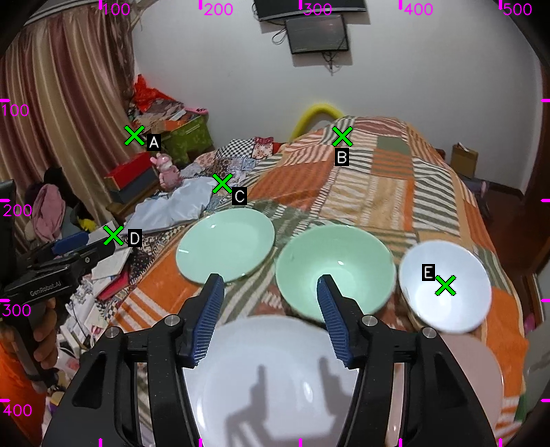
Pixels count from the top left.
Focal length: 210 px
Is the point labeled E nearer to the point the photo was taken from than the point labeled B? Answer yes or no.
yes
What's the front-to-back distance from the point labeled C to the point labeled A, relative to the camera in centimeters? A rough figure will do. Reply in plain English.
Depth difference is 36 centimeters.
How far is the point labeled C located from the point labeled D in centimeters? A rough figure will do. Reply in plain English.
59 centimeters or so.
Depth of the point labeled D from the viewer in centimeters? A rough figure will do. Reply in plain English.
It's about 63 centimeters away.
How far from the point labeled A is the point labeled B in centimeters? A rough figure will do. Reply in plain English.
About 166 centimeters apart.
